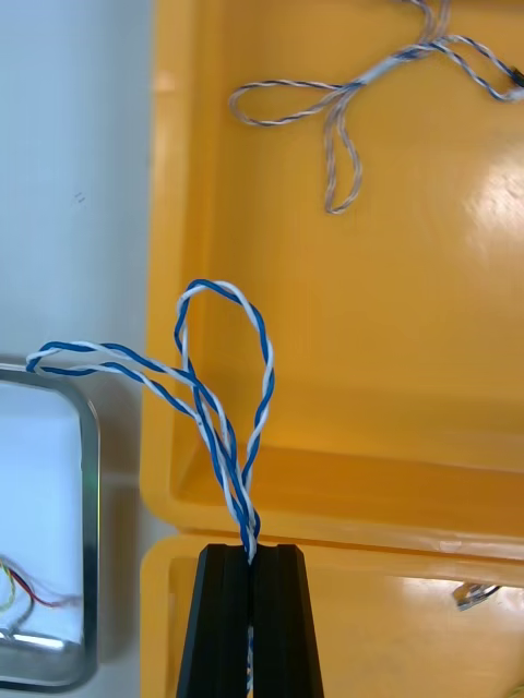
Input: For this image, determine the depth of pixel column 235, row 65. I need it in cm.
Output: Maybe 23.4 centimeters.
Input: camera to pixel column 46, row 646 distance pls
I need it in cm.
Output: Pixel column 46, row 646 sits about 33.2 centimeters away.
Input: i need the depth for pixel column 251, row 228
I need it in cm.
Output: The camera is 25.6 centimeters from pixel column 251, row 228.
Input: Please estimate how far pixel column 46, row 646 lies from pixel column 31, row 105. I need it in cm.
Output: About 38.4 centimeters, straight-line.
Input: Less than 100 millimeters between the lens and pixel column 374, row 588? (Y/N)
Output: N
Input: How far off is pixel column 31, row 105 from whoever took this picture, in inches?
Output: Close to 9.6 inches.
